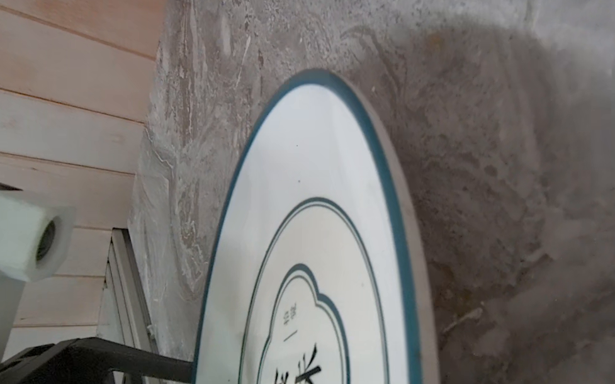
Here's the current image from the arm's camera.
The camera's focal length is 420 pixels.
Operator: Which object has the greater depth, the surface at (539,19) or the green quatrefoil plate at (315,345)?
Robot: green quatrefoil plate at (315,345)
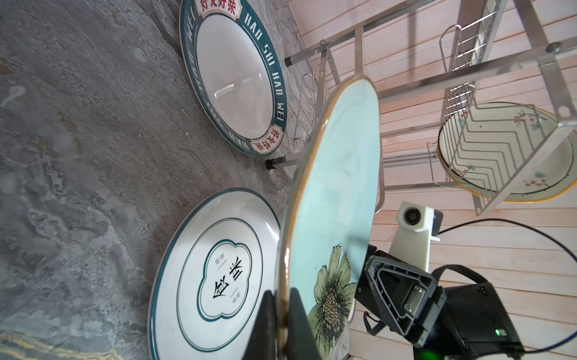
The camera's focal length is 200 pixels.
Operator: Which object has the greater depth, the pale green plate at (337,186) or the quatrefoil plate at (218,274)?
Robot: quatrefoil plate
